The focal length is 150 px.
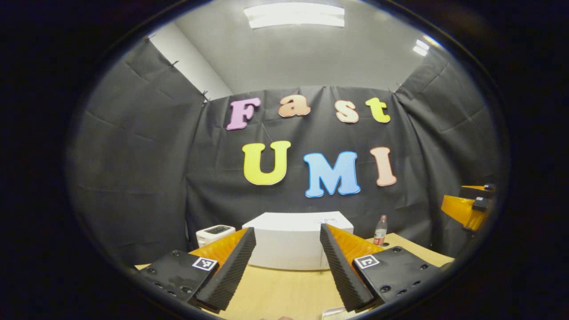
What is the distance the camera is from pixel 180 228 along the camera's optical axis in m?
0.73

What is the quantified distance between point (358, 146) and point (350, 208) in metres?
0.50

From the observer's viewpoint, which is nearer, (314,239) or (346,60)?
(314,239)

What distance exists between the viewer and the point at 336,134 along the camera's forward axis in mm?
973

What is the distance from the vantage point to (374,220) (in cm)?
74.3

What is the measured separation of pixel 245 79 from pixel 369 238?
3.19 meters

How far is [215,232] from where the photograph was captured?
59.4 cm

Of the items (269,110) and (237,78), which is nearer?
(269,110)

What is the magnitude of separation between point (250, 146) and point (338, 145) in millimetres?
632

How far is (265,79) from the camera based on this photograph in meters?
2.28

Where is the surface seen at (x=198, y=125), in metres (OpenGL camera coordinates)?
(-0.816, 0.396, -1.114)

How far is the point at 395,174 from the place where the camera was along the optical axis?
81.6 centimetres

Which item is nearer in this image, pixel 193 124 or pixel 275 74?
pixel 193 124

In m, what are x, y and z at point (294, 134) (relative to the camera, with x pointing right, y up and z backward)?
(0.069, 0.225, -1.007)

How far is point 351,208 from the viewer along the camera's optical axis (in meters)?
0.81

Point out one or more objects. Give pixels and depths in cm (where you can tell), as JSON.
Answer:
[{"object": "wooden table", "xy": [275, 293]}, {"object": "white microwave", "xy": [291, 242], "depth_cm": 46.0}]

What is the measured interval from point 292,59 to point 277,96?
1.45 m

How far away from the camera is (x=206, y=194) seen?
0.90 meters
